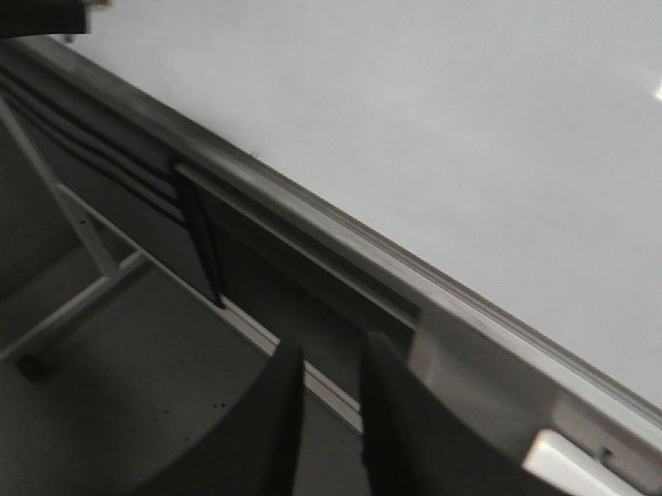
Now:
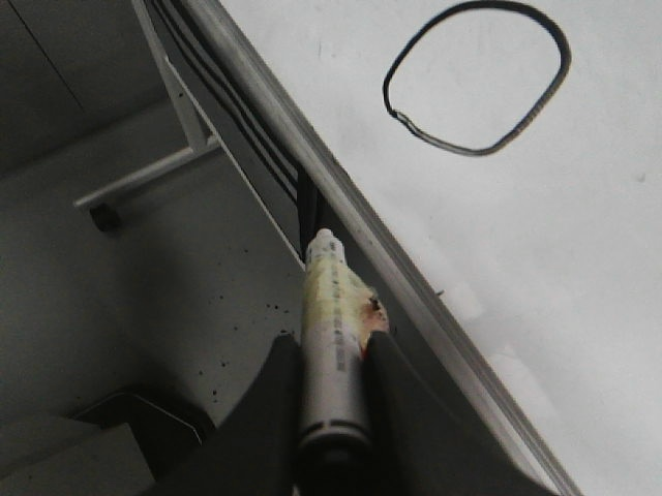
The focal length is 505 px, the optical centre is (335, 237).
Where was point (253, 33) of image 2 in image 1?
[99, 58]
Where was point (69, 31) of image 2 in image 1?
out of view
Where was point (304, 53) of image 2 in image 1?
[133, 51]
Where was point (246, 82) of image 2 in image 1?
[101, 91]
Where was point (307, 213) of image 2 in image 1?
[198, 233]
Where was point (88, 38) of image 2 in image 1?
out of view
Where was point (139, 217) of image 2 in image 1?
[66, 360]
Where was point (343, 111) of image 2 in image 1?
[166, 74]
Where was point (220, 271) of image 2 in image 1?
[159, 386]
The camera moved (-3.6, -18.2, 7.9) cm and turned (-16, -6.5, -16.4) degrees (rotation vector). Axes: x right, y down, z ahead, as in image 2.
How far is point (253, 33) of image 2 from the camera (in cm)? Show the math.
Match in image 1: (99, 58)
Lens distortion: small
With the camera's turn undone = (99, 58) rotated by (16, 6.5, 16.4) degrees = (219, -173)
Disparity in y = -173 - 33 = -206 px
Pixels from centre = -173 - 237 = -410 px
Depth = (focal length · move down - pixels from centre · move ahead) / disparity = (505 · (-18.2) - (-410) · 7.9) / (-206) = (-9191 - (-3239)) / (-206) = -5952 / (-206) = 28.9 cm
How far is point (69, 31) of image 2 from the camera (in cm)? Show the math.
Match in image 1: out of view, so can't triangulate
Estimated depth ≈ 93.3 cm
